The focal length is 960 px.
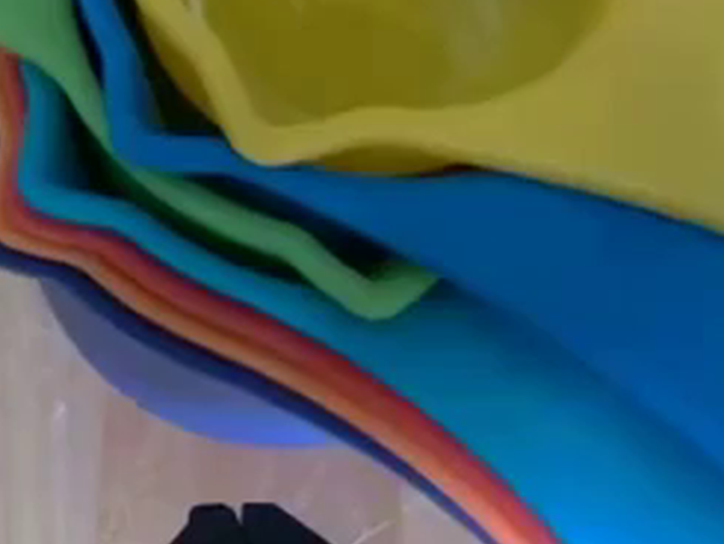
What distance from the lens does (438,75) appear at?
0.366ft

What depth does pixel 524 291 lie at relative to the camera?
0.096 meters

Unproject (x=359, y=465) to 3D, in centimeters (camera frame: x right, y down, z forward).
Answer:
(-0.1, 3.1, 15.7)

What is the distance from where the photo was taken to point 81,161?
9.9 cm

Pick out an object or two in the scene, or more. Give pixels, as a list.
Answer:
- bottom cup [166, 374]

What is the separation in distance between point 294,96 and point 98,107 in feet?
0.075

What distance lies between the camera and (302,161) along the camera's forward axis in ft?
0.309

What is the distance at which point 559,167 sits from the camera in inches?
3.82

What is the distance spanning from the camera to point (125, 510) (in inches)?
5.69

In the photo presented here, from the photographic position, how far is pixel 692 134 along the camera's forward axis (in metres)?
0.101

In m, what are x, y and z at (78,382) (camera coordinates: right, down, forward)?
(-0.046, 0.018, 0.151)

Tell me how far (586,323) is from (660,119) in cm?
2.1

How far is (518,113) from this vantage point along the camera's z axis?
0.099 m

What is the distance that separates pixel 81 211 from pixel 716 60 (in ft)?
0.209

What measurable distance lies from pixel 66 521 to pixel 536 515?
0.256ft

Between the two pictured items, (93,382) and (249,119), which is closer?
(249,119)
